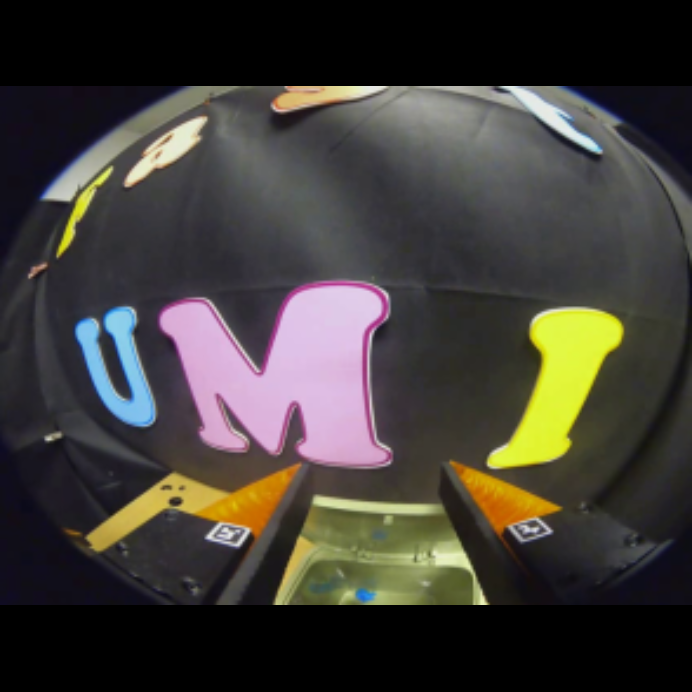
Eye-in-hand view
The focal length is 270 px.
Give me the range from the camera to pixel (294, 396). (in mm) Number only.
331
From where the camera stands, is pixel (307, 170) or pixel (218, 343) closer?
pixel (307, 170)
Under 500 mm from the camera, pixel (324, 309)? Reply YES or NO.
YES
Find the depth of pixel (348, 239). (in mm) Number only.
264
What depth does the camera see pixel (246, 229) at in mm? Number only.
279
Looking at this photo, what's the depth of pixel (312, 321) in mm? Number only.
294
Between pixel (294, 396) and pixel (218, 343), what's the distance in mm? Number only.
134
